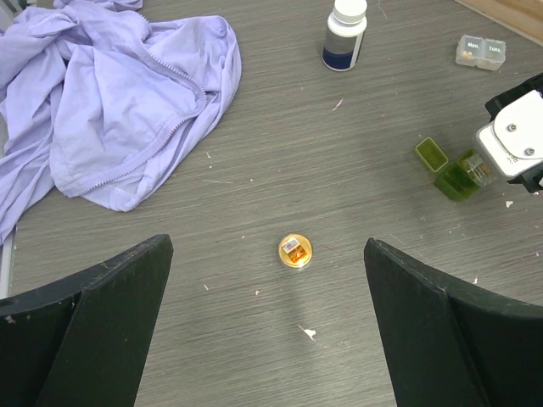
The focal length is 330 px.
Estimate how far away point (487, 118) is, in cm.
43.2
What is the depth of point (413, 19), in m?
0.500
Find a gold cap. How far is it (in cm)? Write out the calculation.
Position in the image: (294, 248)
Edges: (283, 263), (306, 239)
Size in the image = √((306 − 283)² + (263 − 239)²) = 33 px
Physical size ≈ 3.7 cm
Distance = focal length × physical size ÷ size in the image = 330 × 3.7 ÷ 33 = 37.0 cm
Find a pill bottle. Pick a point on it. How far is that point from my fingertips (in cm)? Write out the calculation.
Where the fingertips would meet: at (266, 242), depth ≈ 14.9 cm
Pill bottle: at (348, 21), depth ≈ 39.9 cm
Forward = object depth − fingertip depth = 39.9 − 14.9 = 25.0 cm
Right of the fingertips ≈ 9.5 cm
Down from the fingertips ≈ -23.9 cm
Distance = √(forward² + right² + down²) = √(25.0² + 9.5² + (-23.9)²) = 35.9 cm
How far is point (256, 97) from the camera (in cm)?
45.6
